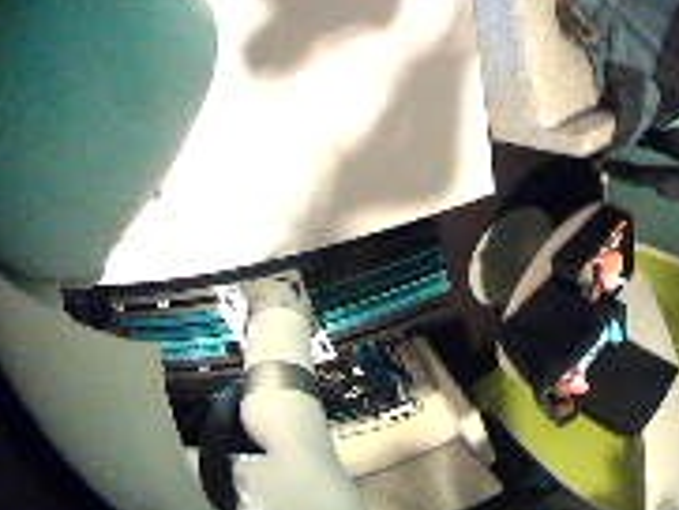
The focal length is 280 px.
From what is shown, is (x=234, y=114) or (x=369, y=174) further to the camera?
(x=369, y=174)

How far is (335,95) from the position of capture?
1.011ft

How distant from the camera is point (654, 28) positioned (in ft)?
1.02

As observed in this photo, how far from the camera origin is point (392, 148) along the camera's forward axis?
1.135 feet

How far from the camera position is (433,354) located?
53.41 inches

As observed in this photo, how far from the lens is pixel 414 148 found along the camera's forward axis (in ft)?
1.14

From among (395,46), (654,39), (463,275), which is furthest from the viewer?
(463,275)

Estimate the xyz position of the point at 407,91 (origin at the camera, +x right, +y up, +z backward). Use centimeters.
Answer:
(7.7, 20.3, -31.1)

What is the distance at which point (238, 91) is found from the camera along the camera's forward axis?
0.30 meters

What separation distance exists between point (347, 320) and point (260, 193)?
0.26 metres

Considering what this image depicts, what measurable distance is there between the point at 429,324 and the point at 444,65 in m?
1.43

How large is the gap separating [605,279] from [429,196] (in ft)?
3.57

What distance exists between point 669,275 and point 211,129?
7.530 feet

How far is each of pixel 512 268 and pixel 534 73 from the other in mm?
1160

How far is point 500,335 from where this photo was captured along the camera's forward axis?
0.97 metres

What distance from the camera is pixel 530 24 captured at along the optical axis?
494 mm

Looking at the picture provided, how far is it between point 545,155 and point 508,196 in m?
0.35

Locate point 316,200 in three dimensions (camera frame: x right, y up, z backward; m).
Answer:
(-0.029, 0.066, -0.369)

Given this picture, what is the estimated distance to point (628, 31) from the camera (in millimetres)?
398

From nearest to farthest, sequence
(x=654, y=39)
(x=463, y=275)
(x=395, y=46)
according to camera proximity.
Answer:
1. (x=395, y=46)
2. (x=654, y=39)
3. (x=463, y=275)

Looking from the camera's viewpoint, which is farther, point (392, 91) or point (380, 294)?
point (380, 294)

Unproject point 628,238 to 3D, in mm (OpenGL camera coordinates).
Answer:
(1140, -71, -798)

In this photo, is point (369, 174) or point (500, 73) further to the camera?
point (500, 73)
